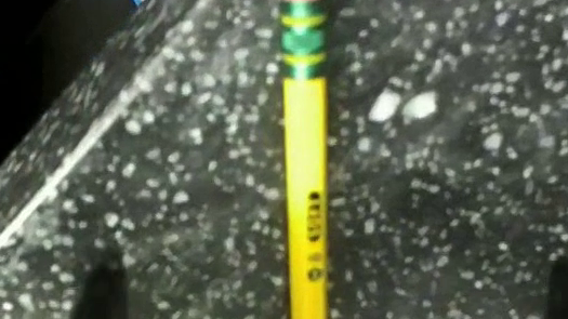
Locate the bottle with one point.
No bottle in view, so I can't say.
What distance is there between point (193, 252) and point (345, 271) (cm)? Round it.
roughly 3 centimetres
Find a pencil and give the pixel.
(305, 198)
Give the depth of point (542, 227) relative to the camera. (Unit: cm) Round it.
roughly 17 centimetres
